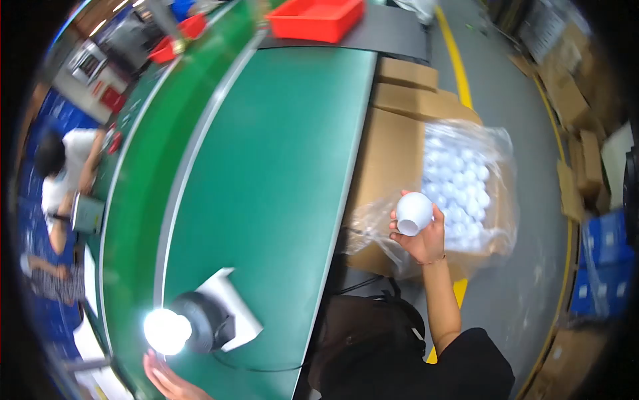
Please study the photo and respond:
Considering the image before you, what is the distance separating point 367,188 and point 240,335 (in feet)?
1.775

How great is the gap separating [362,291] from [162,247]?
79.0cm

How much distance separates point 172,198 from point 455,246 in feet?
2.832

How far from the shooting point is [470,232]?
0.628 meters

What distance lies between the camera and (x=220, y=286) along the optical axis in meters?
0.286

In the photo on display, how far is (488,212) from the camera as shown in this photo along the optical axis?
0.630m

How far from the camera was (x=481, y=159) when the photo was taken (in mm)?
678

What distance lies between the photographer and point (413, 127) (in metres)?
0.713

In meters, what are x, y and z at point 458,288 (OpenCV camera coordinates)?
(0.688, 0.467, 0.839)

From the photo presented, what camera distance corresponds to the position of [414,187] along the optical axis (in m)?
0.653

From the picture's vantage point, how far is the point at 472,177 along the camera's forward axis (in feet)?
2.252

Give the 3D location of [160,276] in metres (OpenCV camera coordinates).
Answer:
(-0.383, 0.176, 0.327)

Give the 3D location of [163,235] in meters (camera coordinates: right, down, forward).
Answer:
(-0.374, 0.081, 0.350)

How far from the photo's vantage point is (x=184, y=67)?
57.0 centimetres

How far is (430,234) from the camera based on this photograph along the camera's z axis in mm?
315
